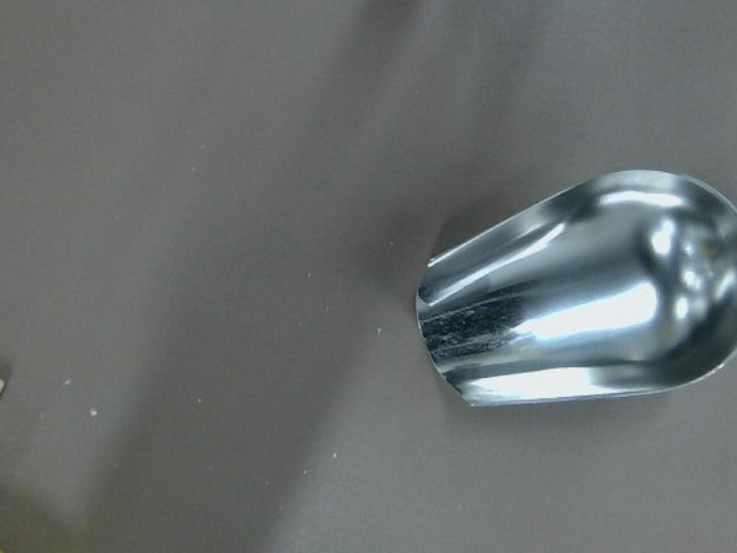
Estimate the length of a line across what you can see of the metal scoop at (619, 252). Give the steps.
Physical size ≈ 9.6 cm
Endpoints: (613, 173), (630, 393)
Apparent size = √((630 - 613)² + (393 - 173)²) = 221 px
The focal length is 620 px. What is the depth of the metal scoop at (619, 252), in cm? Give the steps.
Depth = focal length · physical size / apparent size = 620 · 9.6 / 221 = 26.9 cm
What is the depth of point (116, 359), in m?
0.297
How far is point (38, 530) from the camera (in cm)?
29.1
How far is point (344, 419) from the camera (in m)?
0.294
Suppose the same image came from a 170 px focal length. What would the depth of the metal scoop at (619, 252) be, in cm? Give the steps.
Depth = focal length · physical size / apparent size = 170 · 9.6 / 221 = 7.4 cm
